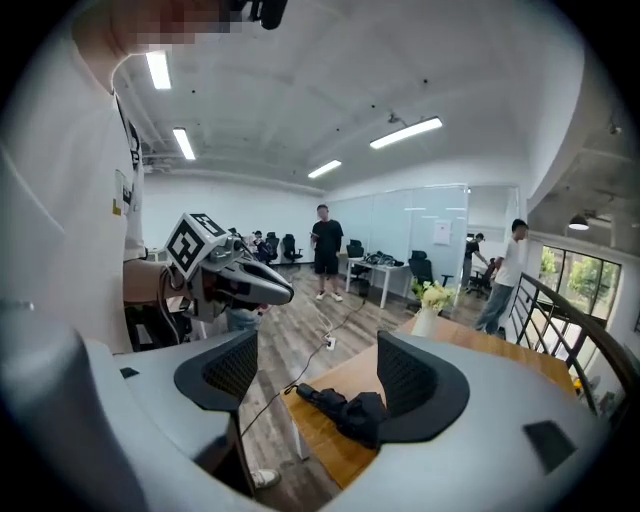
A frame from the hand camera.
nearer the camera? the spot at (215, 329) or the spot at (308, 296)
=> Going with the spot at (215, 329).
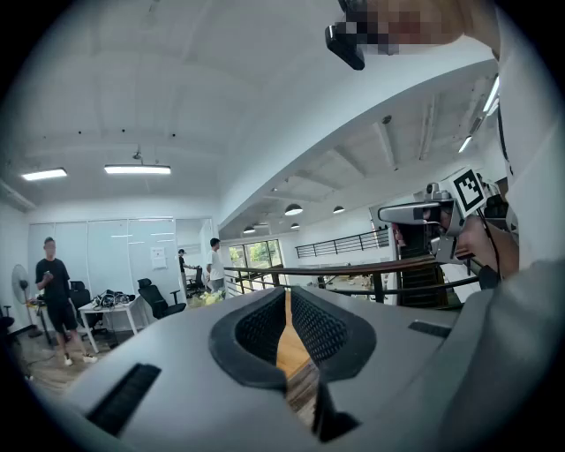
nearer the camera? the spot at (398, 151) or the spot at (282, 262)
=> Going with the spot at (398, 151).
